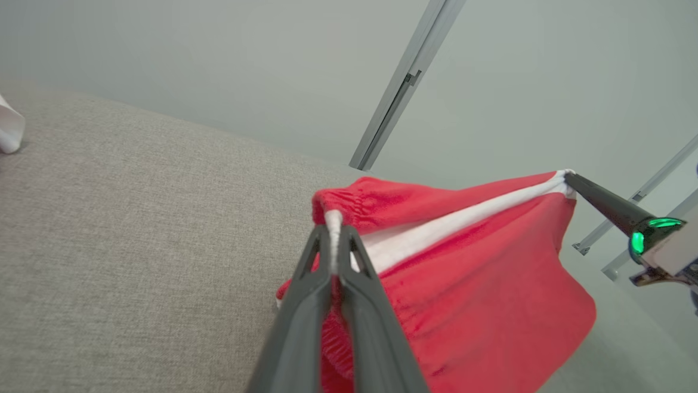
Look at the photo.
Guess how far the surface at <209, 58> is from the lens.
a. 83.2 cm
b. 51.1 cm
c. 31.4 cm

b.

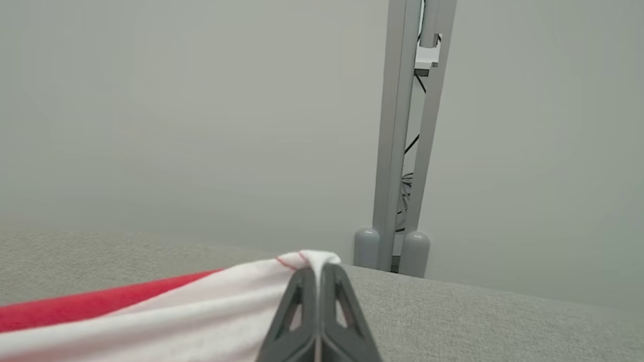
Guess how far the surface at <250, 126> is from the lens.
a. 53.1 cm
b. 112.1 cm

a.

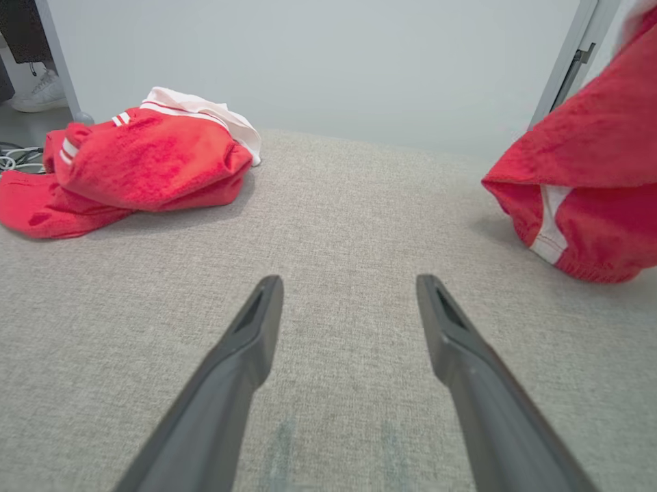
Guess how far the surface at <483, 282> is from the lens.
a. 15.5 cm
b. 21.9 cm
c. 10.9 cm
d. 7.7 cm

b.

